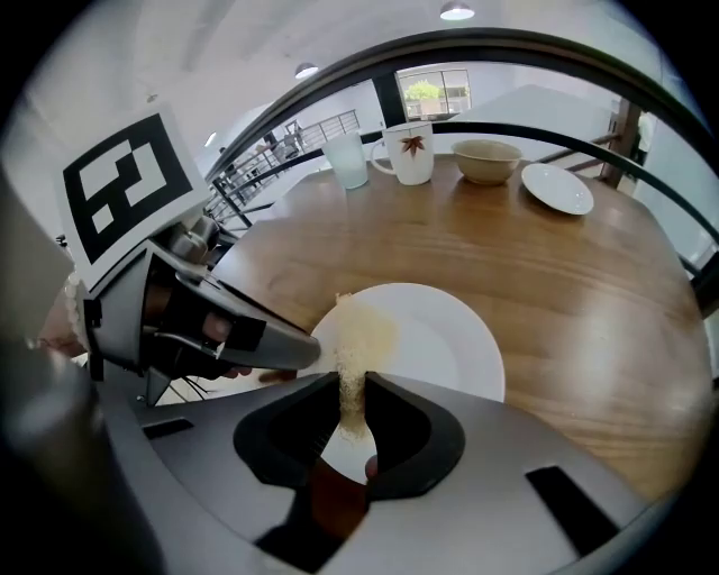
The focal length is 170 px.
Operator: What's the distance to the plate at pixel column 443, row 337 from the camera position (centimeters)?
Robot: 11.7 cm
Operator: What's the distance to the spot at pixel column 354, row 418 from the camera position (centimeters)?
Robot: 9.9 cm
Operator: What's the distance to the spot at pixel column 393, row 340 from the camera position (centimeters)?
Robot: 13.1 cm
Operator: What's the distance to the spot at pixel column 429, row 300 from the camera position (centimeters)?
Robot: 13.3 cm
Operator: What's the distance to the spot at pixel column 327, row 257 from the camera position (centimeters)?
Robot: 22.0 cm
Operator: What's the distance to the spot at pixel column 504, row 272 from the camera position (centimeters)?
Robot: 13.0 cm
